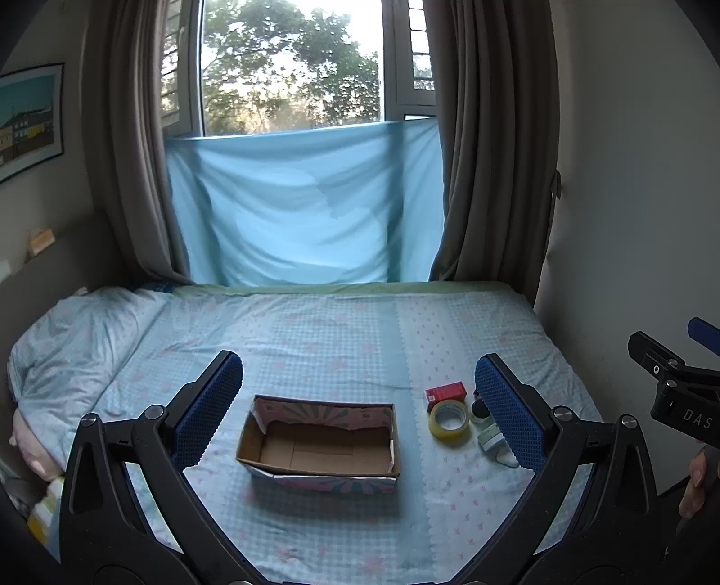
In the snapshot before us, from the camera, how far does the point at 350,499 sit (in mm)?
423

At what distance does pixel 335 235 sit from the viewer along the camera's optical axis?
1.249m

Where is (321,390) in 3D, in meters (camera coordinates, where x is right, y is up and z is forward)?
(-0.099, -0.304, 0.681)

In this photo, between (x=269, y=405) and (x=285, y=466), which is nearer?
(x=285, y=466)

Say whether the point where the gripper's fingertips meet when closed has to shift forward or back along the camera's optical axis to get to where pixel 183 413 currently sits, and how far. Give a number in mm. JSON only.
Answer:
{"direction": "back", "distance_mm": 62}

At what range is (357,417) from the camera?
0.557 metres

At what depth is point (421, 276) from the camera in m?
1.333

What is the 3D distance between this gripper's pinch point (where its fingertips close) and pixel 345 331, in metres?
0.765

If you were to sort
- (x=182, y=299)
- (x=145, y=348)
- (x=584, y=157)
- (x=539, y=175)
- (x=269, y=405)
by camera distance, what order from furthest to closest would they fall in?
(x=182, y=299), (x=539, y=175), (x=145, y=348), (x=584, y=157), (x=269, y=405)

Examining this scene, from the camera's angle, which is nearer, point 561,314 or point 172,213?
point 561,314

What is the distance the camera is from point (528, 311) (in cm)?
91.0

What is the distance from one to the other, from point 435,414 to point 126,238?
1395 mm

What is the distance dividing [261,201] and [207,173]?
0.308 meters

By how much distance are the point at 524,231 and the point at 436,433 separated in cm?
88.1

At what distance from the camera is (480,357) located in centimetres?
73.9

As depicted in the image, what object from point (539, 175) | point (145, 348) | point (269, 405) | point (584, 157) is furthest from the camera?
point (539, 175)

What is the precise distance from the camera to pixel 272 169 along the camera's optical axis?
109.1cm

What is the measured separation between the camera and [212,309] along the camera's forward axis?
3.206ft

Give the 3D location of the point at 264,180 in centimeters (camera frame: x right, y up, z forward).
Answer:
(-41.7, 41.8, 111.5)

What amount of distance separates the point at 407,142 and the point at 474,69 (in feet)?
1.406

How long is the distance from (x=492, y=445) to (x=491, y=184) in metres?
0.855

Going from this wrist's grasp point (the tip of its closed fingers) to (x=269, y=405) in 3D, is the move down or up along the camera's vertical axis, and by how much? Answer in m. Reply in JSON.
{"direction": "down", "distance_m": 0.263}

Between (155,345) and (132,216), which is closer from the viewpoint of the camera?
(155,345)

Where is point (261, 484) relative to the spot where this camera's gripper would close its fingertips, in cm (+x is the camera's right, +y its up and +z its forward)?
(-21.0, -41.5, 31.0)

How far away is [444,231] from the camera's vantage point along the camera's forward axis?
1030 mm

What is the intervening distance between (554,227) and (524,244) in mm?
157

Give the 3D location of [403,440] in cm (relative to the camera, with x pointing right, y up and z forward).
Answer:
(10.1, -37.9, 55.1)
